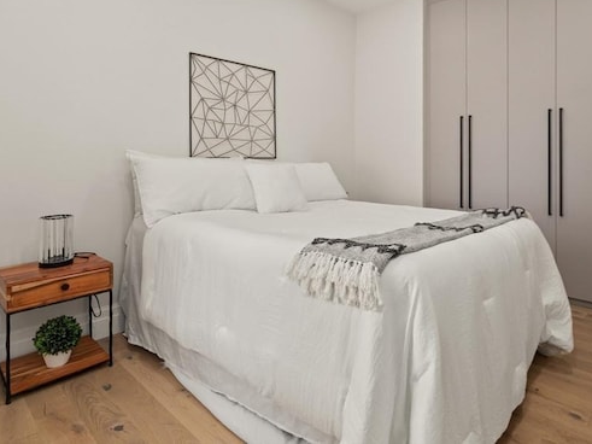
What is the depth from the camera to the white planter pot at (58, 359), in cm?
185.0
